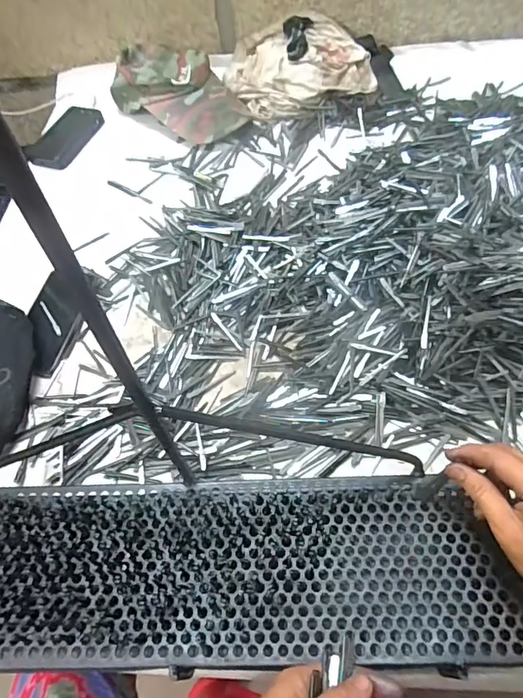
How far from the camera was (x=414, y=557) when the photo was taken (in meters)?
0.387

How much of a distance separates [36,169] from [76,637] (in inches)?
30.39

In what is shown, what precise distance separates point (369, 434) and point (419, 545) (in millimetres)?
141

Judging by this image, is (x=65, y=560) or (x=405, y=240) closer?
(x=65, y=560)

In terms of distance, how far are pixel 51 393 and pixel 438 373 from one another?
0.474 meters

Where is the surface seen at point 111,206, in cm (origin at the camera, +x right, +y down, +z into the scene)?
(-25.4, -24.1, 76.4)

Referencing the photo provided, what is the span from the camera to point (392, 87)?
0.872 m

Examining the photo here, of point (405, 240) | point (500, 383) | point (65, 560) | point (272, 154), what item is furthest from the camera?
point (272, 154)

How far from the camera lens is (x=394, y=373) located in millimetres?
527

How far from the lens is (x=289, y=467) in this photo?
49.7 centimetres

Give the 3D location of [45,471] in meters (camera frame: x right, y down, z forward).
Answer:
(-0.245, 0.139, 0.512)

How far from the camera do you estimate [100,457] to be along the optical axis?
0.522 m

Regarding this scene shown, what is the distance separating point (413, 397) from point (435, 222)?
0.747 ft

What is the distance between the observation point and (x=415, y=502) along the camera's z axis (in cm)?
41.0

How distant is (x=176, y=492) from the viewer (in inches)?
16.66

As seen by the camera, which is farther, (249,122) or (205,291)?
(249,122)

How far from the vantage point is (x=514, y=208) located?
0.545 metres

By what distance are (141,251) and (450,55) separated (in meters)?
0.769

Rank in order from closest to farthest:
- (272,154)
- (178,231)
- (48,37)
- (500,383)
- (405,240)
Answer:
(500,383), (405,240), (178,231), (272,154), (48,37)

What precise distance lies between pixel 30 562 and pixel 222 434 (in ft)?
0.727

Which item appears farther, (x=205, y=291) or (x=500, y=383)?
(x=205, y=291)

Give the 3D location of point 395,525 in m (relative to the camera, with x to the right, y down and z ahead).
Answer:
(0.119, 0.157, 0.402)

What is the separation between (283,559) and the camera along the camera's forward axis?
0.390m
